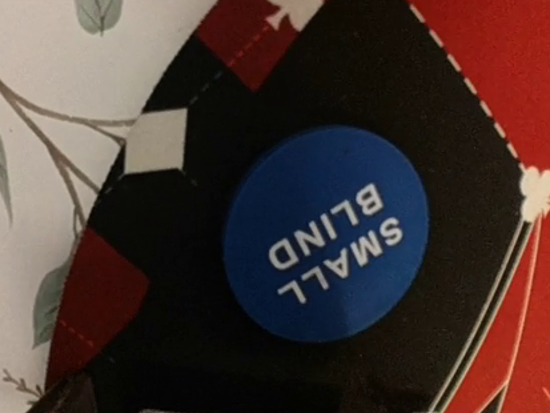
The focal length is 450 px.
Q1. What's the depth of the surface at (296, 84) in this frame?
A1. Approx. 91 millimetres.

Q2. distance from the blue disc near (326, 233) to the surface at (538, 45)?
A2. Approx. 82 millimetres.

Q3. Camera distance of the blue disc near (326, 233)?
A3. Approx. 96 millimetres.

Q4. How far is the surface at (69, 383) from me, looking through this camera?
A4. Approx. 83 millimetres.

